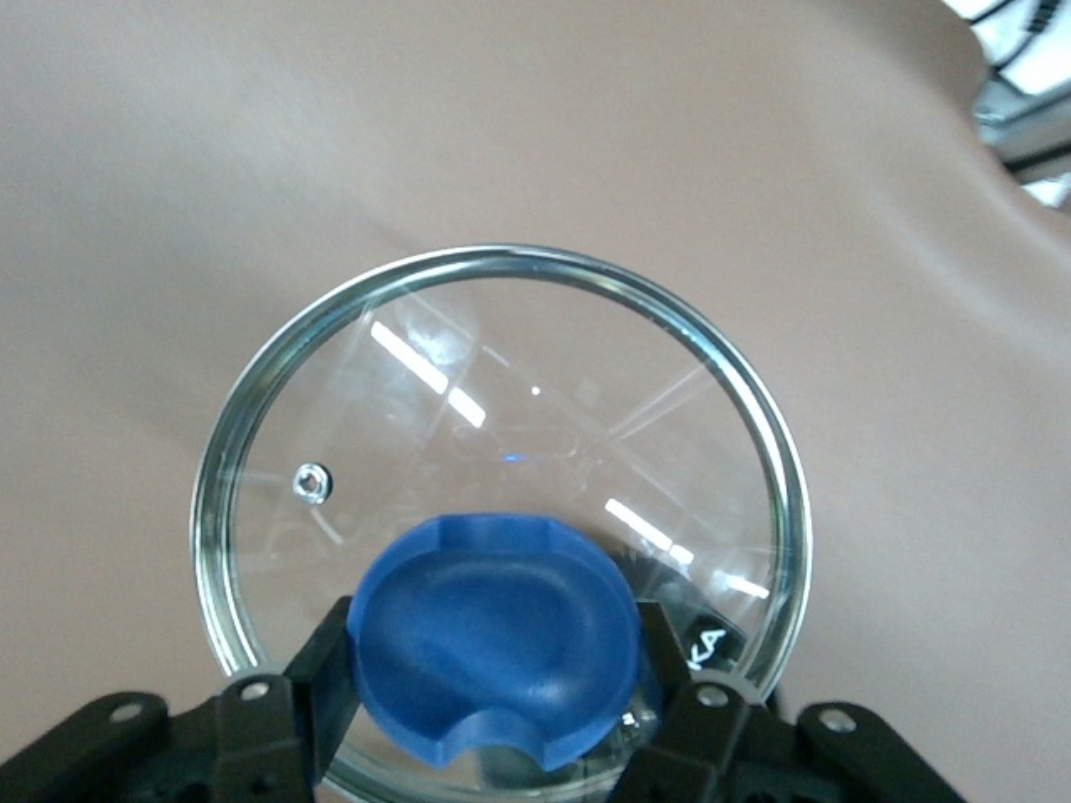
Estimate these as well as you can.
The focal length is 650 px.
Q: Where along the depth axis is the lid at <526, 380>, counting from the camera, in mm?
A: Estimated at 386mm.
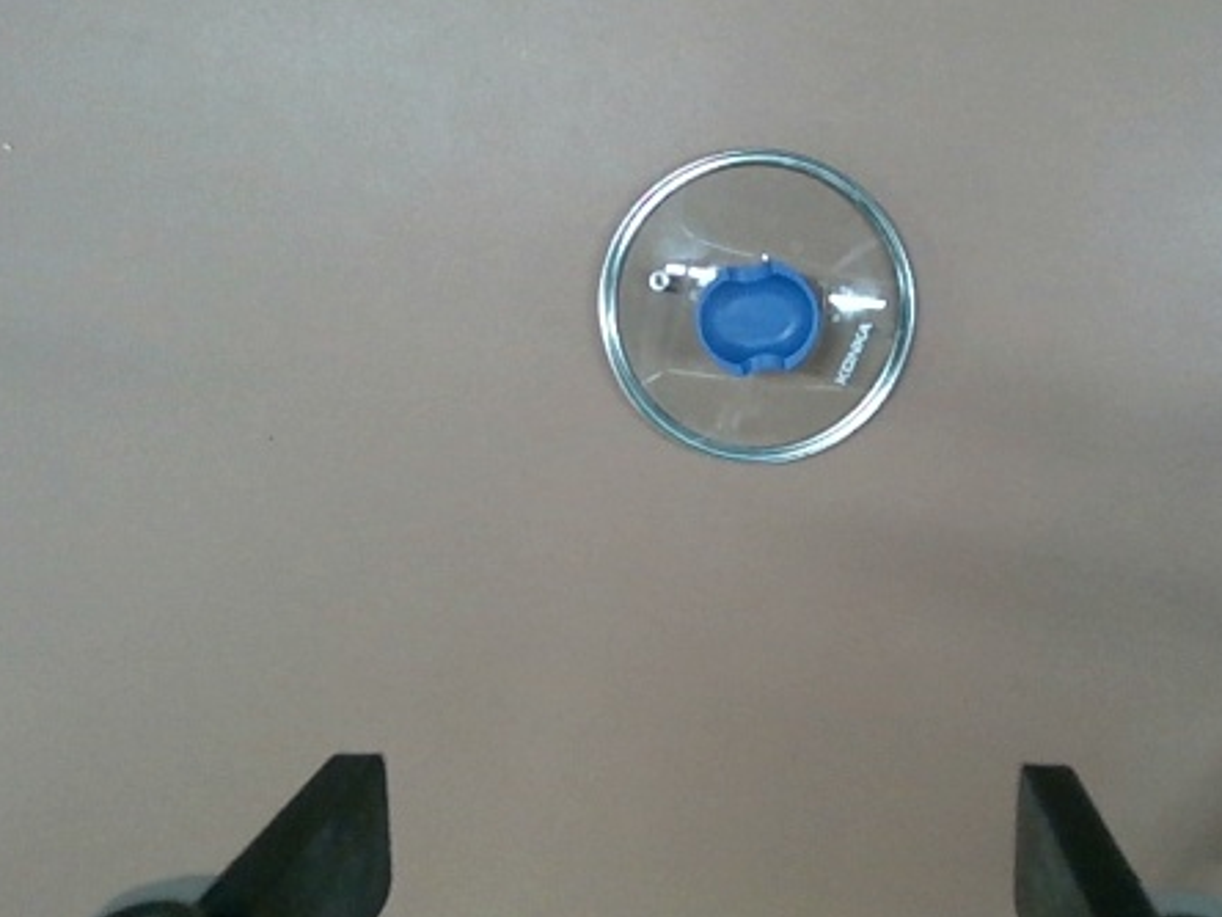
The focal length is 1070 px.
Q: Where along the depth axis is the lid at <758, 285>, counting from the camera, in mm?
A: Estimated at 533mm.
